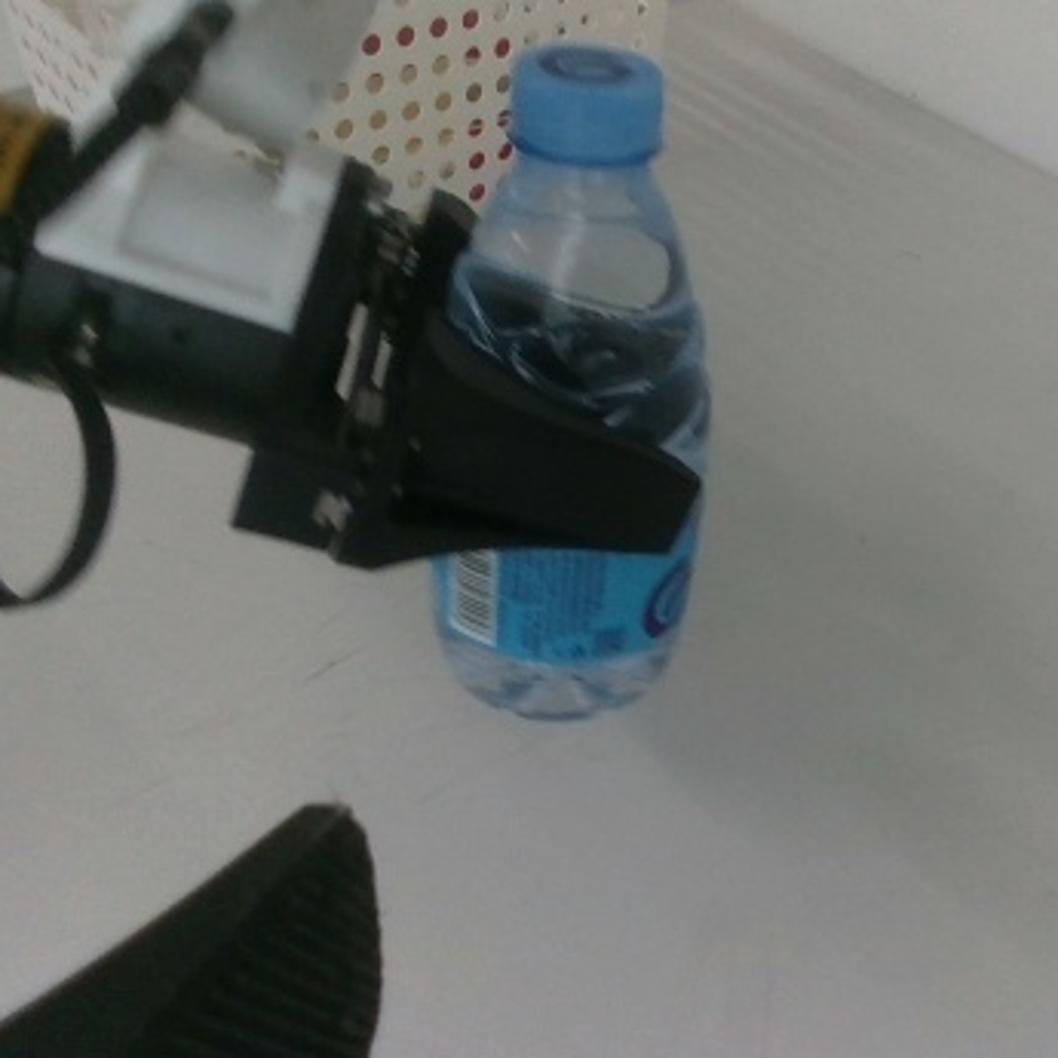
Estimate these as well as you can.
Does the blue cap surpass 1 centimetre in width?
yep

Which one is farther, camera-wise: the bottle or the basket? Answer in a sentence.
It's the basket.

